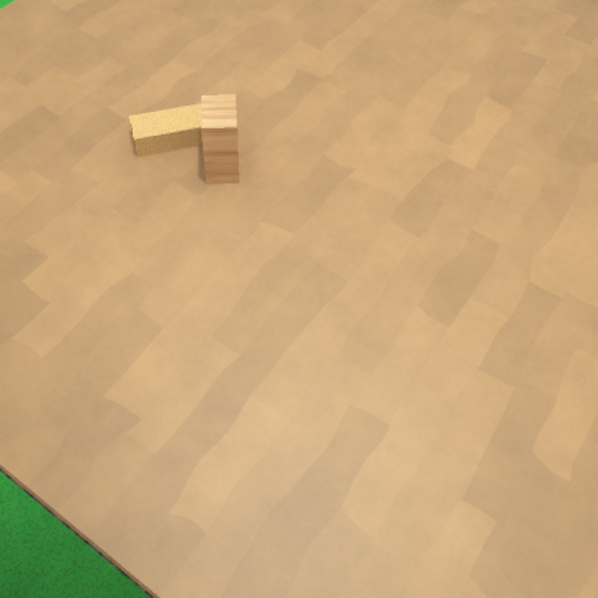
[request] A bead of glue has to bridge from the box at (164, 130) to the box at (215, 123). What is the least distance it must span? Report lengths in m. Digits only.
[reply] 0.01
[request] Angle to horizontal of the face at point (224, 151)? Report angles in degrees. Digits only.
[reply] 90
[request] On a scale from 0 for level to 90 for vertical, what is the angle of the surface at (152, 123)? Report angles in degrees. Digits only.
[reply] 0
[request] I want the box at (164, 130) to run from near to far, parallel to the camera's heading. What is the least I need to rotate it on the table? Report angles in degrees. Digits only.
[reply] 68
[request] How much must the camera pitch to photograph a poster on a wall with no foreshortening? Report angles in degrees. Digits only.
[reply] 57
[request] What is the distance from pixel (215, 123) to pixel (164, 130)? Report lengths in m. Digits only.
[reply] 0.09
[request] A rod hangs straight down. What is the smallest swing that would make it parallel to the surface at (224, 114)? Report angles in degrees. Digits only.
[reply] 90
